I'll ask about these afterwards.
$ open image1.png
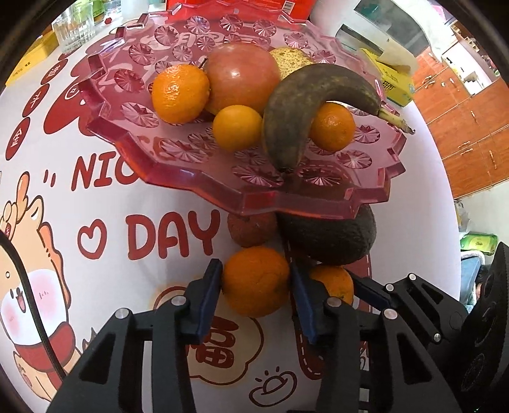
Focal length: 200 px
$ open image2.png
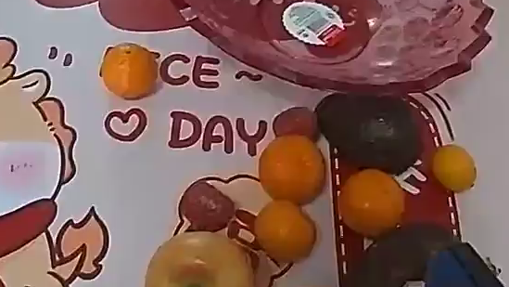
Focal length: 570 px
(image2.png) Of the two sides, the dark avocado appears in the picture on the right.
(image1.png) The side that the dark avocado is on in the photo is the right.
